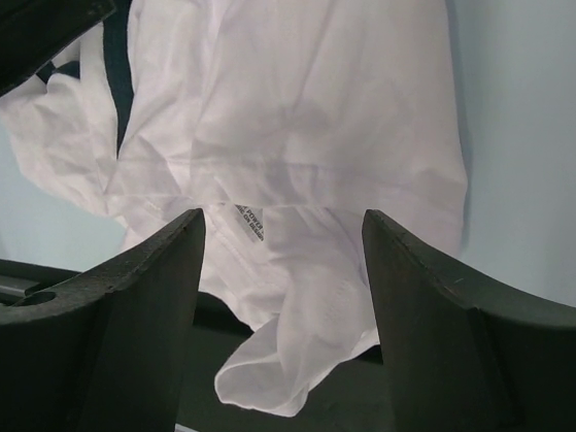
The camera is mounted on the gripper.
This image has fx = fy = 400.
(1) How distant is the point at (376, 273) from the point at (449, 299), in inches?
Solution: About 2.1 inches
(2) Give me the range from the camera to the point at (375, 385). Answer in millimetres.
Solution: About 246 millimetres
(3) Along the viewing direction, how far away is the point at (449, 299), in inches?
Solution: About 2.8 inches
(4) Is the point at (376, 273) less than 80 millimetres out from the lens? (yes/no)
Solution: No
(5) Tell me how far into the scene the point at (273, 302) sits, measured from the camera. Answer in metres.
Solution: About 0.259 metres
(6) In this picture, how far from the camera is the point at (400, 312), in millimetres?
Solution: About 101 millimetres
